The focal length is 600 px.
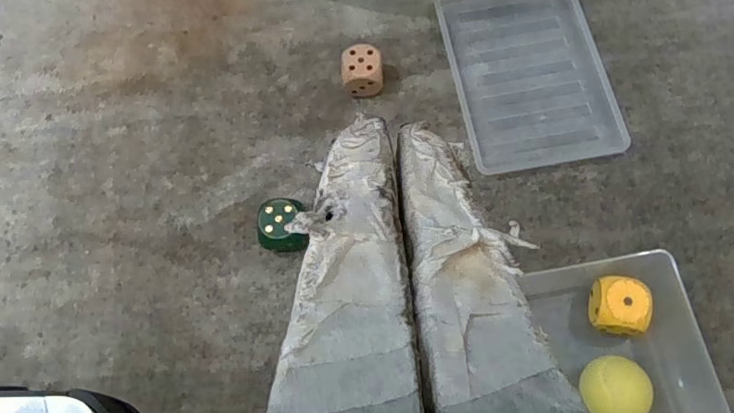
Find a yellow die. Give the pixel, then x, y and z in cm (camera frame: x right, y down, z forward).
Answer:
(621,304), at (25.5, 9.9, 61.5)

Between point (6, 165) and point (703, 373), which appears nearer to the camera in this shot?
point (703, 373)

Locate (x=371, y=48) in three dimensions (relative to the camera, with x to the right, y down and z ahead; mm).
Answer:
(2, -198, 735)

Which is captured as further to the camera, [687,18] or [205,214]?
[687,18]

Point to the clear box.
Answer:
(560, 304)

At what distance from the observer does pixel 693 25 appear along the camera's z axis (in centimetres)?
79.1

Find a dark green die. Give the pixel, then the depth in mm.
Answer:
[279,224], 662 mm

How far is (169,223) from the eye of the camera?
721mm

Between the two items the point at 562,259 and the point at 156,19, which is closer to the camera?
the point at 562,259

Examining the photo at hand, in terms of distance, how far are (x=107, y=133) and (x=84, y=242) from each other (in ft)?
0.495

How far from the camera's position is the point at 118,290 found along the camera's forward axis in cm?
69.5

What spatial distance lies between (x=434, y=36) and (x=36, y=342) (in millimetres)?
629

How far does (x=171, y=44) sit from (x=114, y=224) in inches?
10.57

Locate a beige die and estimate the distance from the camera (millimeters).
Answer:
[362, 70], 728 millimeters

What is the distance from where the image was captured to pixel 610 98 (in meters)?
0.742

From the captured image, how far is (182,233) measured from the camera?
0.716 meters

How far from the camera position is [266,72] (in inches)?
31.01

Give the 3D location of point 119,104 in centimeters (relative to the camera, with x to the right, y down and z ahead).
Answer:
(-34.0, -13.8, 78.1)

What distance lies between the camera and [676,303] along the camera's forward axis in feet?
1.983

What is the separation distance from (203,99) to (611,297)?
21.61 inches

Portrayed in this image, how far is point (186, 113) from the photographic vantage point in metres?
0.771
